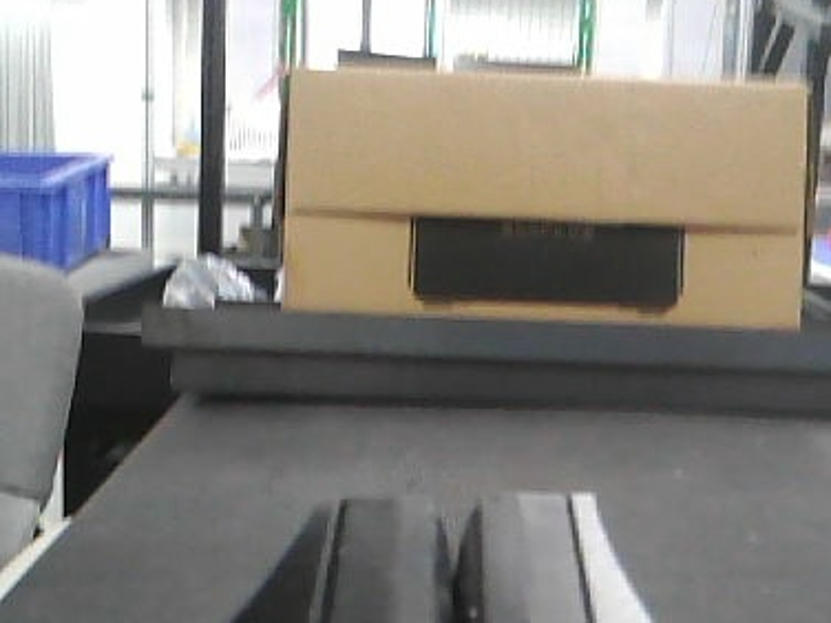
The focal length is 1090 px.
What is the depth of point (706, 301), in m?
0.970
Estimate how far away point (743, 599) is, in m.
0.593
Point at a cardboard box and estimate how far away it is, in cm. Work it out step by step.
Location: (447, 193)
Opposite edges: (288, 188), (802, 206)
Size in the image = sqrt((802 - 288)**2 + (206 - 188)**2) = 514 px
Physical size ~ 45.4 cm
Depth = focal length * physical size / size in the image = 1090 * 45.4 / 514 = 96.3 cm
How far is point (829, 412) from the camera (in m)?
0.965
